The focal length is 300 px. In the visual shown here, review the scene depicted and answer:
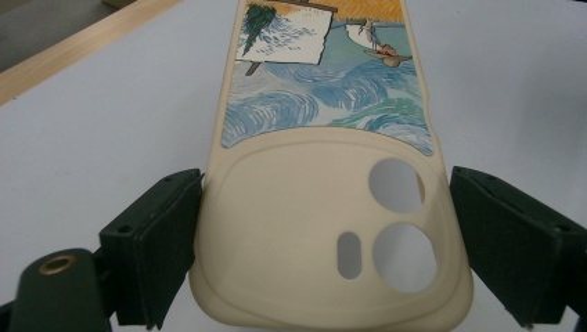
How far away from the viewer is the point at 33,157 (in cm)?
22.6

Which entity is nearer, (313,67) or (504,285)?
(504,285)

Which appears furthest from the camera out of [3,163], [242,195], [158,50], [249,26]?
[158,50]

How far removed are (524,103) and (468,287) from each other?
0.715 ft

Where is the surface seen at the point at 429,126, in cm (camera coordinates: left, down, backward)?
(-4.2, -1.2, -9.2)

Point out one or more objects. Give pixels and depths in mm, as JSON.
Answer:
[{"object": "case", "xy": [326, 228], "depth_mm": 79}]

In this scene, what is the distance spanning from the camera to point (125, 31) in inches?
14.22

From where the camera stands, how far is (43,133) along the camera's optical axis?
9.44 inches

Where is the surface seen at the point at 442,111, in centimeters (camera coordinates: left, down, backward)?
(-11.4, -4.2, -23.1)

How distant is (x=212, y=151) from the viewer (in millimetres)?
90

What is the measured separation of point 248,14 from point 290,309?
10.9cm

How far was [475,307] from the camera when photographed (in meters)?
0.152

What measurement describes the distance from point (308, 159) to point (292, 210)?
0.015m

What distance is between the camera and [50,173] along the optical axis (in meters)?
0.216

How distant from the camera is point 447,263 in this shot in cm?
7.9

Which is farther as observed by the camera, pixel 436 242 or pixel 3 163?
pixel 3 163

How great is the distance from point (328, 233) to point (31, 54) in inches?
76.16

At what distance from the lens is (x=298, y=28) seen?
0.116m
